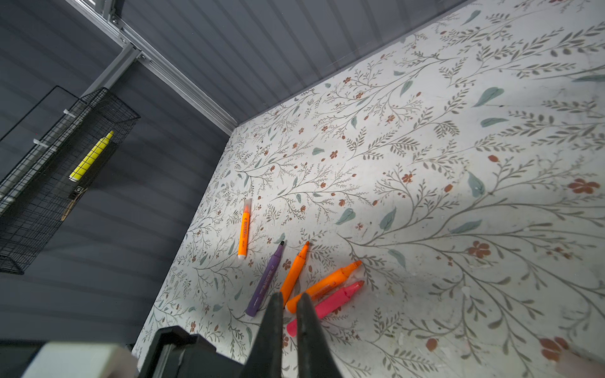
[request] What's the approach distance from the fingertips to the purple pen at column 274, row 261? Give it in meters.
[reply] Around 0.200m to go.
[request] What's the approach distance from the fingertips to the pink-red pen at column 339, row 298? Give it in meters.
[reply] Around 0.107m to go.
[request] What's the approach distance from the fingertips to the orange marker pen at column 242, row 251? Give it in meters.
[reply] Around 0.260m to go.
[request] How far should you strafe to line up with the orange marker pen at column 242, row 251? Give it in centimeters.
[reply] It comes to 9.3cm left.
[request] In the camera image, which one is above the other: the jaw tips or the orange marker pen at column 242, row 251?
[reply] In the camera image, the orange marker pen at column 242, row 251 is above the jaw tips.
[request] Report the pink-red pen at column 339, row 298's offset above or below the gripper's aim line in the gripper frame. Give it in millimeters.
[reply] Move 141mm down.
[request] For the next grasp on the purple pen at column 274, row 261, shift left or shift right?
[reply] I'm going with left.
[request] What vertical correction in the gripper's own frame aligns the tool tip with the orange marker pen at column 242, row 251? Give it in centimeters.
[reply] Move 21.3cm down.
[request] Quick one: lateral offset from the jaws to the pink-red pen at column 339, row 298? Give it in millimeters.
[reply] 59mm right.
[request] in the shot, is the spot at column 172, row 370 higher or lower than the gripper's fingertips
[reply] In the shot, the spot at column 172, row 370 appears lower than the gripper's fingertips.
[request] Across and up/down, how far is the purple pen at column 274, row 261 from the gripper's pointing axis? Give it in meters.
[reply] Move 0.026m left and 0.179m down.
